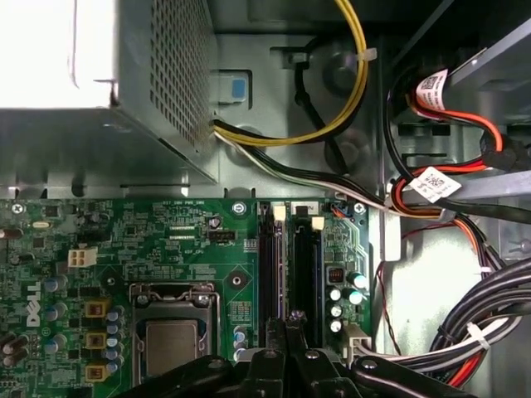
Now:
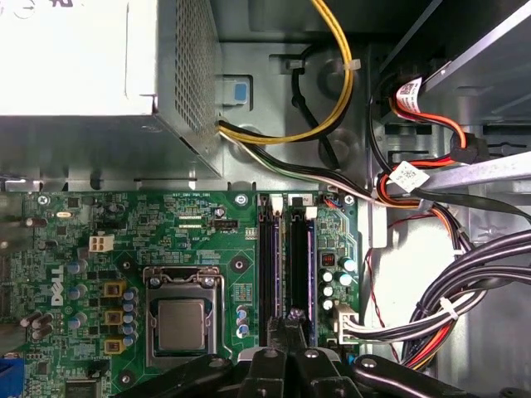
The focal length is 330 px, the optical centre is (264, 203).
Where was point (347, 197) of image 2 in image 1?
[357, 205]
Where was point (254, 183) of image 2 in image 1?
[253, 190]
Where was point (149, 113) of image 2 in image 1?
[107, 105]
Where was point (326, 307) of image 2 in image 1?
[334, 328]
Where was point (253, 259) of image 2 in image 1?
[252, 275]
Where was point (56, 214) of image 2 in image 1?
[33, 224]
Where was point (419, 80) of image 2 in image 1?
[444, 72]
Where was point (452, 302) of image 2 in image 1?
[481, 328]
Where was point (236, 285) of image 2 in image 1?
[234, 303]
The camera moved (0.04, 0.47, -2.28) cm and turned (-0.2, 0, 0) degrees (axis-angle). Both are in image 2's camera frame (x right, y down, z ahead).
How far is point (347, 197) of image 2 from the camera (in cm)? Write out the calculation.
In image 1: (357, 205)
Lens distortion: small
Corrected for the turn = (357, 205) rotated by (0.2, 0, 0) degrees = (357, 204)
Disparity in x = 357 − 347 = 10 px
Pixels from centre = 357 − 264 = 93 px
Depth = (focal length × move right − pixels from centre × move ahead) / disparity = (330 × 0.04 − 93 × (-2.28)) / 10 = (13.2 − (-212.04)) / 10 = 225.24 / 10 = 22.5 cm
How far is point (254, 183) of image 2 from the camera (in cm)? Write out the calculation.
In image 1: (253, 190)
Lens distortion: small
Corrected for the turn = (253, 190) rotated by (0.2, 0, 0) degrees = (253, 189)
Disparity in y = 189 − 183 = 6 px, too small to triangulate
Depth by eye ≈ 23.3 cm
